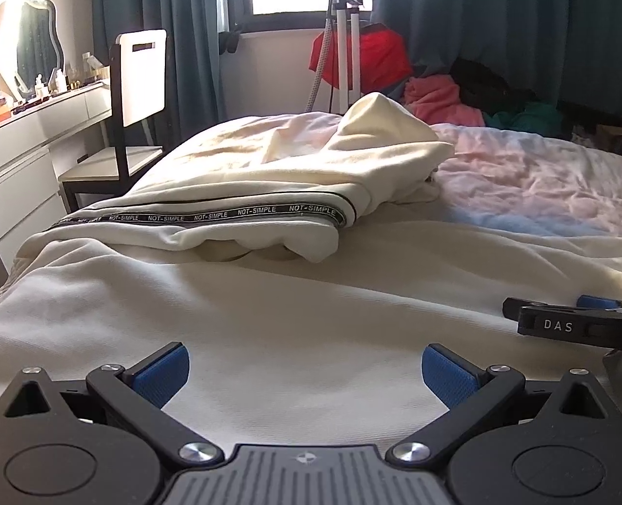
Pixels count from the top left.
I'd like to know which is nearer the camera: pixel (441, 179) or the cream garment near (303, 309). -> cream garment near (303, 309)
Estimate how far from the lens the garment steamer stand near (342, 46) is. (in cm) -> 110.2
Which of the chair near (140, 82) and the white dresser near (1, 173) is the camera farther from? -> chair
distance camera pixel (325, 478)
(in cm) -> 5.4
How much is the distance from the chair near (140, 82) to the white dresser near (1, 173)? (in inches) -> 24.7
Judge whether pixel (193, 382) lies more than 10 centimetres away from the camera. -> yes
